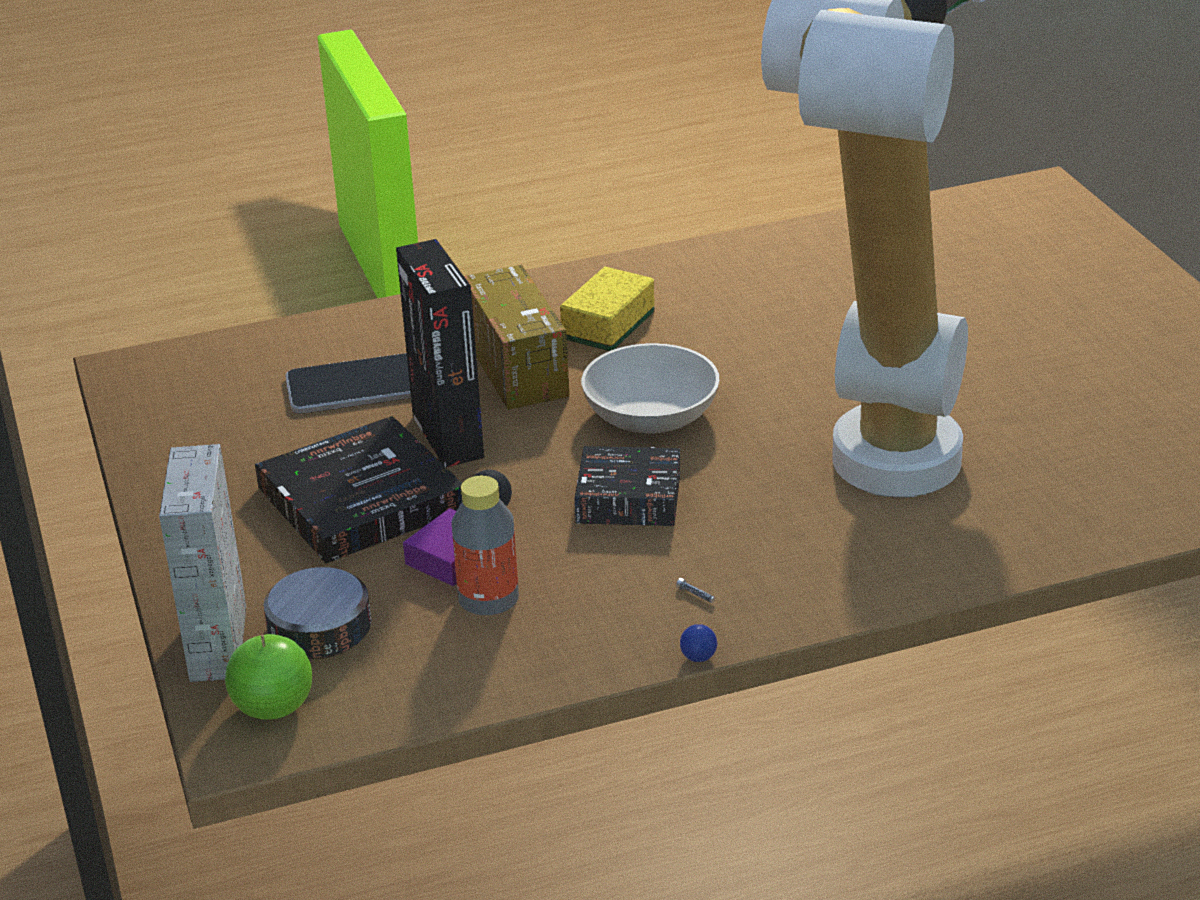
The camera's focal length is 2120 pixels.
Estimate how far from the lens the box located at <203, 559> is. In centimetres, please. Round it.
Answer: 163 cm.
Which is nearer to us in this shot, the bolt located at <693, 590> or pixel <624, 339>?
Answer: The bolt located at <693, 590>.
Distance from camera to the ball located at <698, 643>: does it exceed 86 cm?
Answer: Yep.
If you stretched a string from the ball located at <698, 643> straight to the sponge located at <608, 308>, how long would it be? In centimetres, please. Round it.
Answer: 51 cm.
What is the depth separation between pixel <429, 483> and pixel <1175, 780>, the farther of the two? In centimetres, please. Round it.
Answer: 56 cm.
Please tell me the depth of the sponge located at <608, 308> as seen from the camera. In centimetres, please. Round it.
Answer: 209 cm.
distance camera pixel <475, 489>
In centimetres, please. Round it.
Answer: 171 cm.
